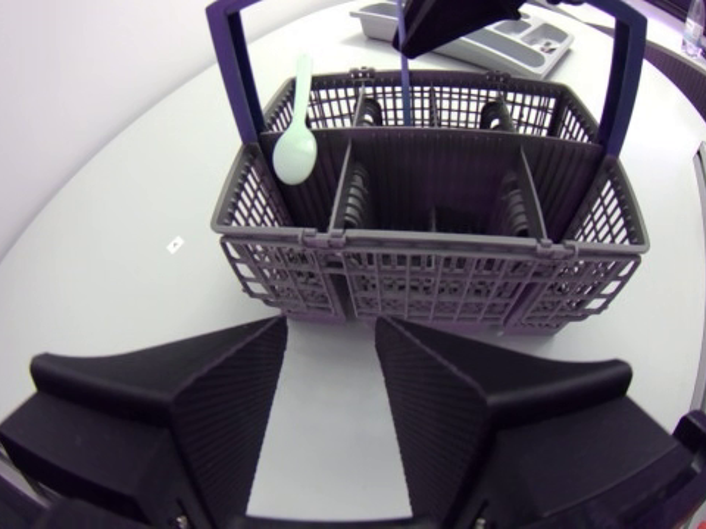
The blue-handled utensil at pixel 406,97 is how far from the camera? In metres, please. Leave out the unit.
0.208
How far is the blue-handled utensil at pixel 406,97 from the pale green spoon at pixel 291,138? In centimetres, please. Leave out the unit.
9.6
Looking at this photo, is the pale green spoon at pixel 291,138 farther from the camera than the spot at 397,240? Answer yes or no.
Yes.
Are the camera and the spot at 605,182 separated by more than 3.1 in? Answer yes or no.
Yes.
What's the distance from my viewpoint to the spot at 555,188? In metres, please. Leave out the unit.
0.181
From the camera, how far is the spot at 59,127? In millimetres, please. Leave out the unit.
376
